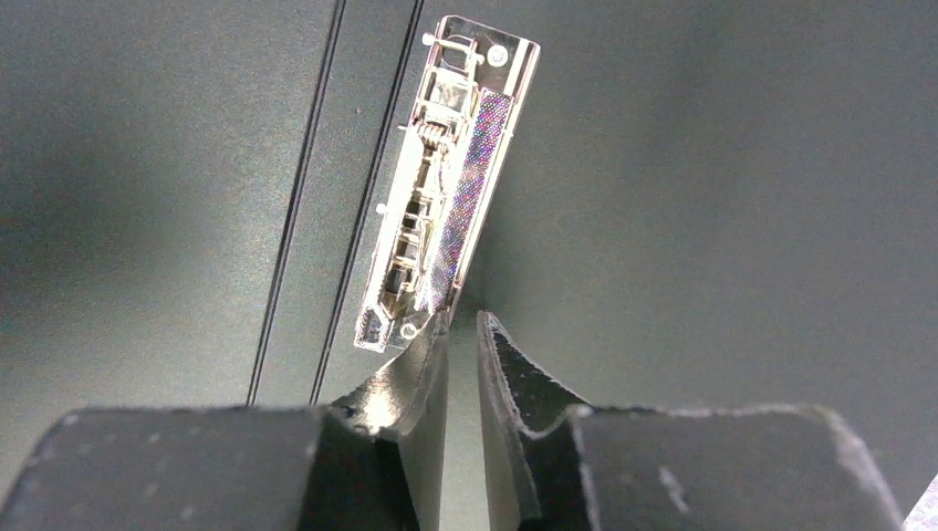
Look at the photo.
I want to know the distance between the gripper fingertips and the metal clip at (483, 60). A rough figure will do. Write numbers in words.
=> seventy-eight millimetres
